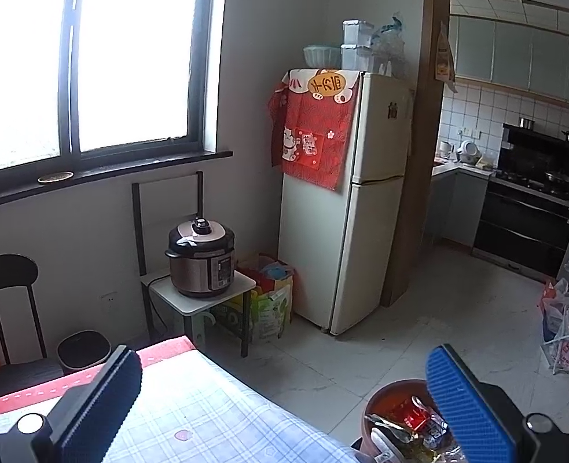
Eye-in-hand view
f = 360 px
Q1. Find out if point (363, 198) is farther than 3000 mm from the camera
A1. No.

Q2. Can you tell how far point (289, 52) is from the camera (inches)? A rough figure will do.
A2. 72 in.

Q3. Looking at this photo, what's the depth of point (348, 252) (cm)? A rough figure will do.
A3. 169 cm.

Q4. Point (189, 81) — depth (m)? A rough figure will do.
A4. 1.63 m.

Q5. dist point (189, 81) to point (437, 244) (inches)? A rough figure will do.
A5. 106 in.

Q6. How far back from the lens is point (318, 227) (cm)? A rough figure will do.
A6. 178 cm.

